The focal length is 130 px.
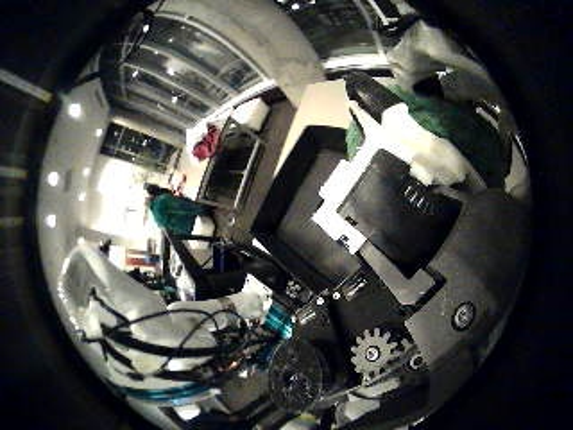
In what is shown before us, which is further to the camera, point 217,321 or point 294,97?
point 294,97

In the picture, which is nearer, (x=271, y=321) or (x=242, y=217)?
(x=271, y=321)

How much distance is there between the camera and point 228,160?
2218 mm

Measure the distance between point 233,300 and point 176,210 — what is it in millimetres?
1809

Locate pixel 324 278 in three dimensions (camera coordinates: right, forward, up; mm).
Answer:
(127, 381, -206)

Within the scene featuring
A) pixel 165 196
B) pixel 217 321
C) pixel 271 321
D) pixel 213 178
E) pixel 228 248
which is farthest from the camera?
pixel 213 178

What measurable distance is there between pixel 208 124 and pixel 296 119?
4.025ft

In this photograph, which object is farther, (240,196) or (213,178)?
(213,178)

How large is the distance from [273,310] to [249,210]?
1.33 metres

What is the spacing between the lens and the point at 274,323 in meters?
0.41

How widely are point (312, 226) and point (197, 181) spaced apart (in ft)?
4.24

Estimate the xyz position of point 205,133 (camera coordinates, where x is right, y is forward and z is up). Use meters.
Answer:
(-0.856, 1.194, 0.854)

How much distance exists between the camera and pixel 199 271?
0.61 m

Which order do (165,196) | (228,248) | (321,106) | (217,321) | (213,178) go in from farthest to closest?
1. (213,178)
2. (165,196)
3. (228,248)
4. (321,106)
5. (217,321)

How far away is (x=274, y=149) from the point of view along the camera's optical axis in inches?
63.69

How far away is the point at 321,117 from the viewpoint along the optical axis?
0.53 meters

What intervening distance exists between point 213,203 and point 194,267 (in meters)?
0.86

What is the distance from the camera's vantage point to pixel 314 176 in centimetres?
48.7

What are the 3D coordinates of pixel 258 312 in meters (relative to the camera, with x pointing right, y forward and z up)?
(-0.092, 0.415, -0.367)

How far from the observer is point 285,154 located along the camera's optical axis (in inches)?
23.31

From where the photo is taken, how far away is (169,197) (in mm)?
1483

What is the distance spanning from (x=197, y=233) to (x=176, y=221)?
0.36 metres

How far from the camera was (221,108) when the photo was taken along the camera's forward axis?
2544mm
